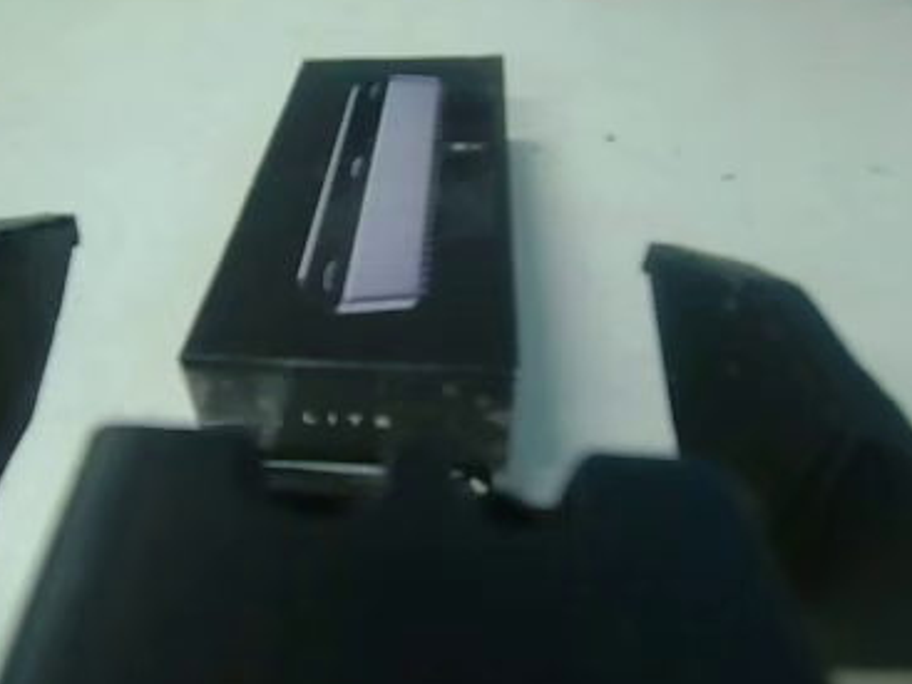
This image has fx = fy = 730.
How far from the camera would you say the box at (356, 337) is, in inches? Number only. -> 4.8
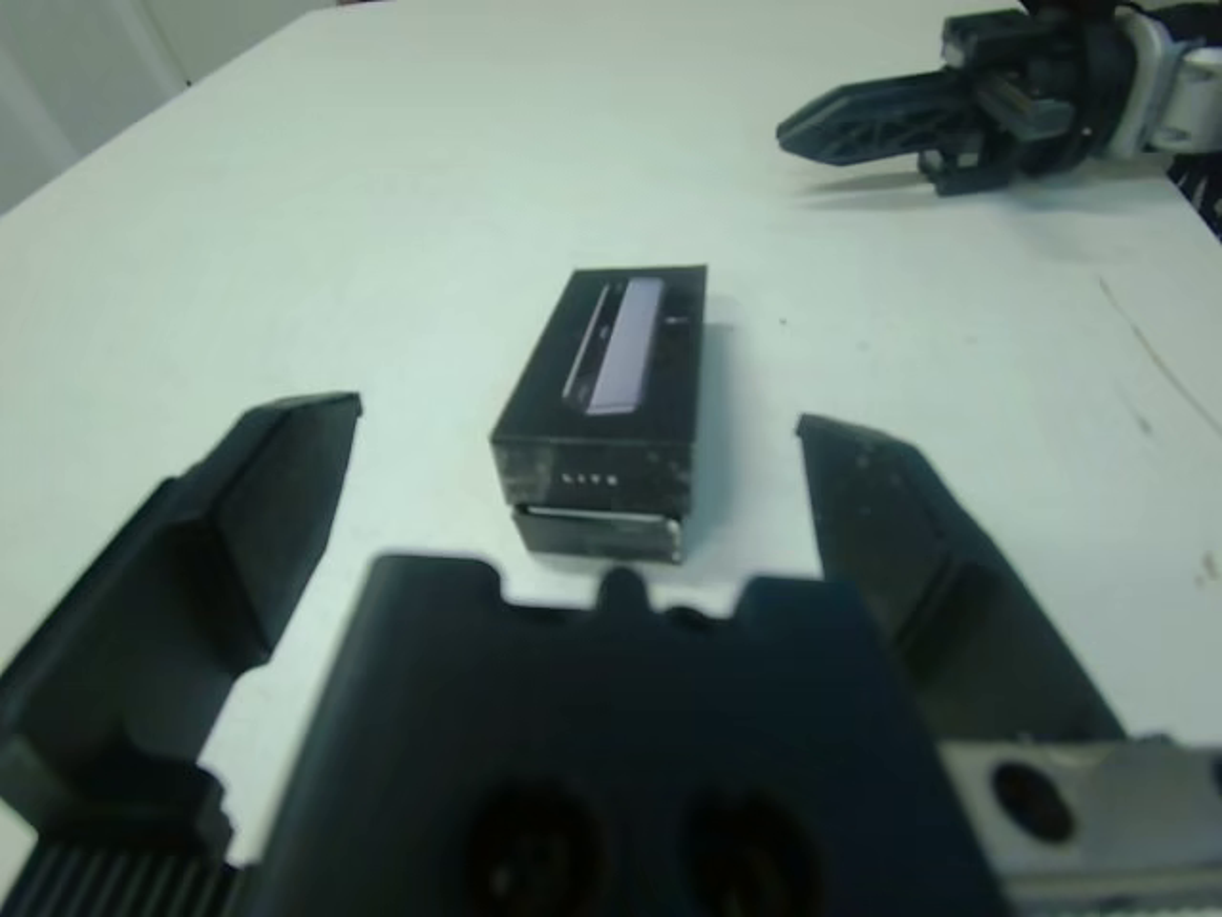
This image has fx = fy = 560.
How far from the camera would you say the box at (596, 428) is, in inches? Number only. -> 5.9
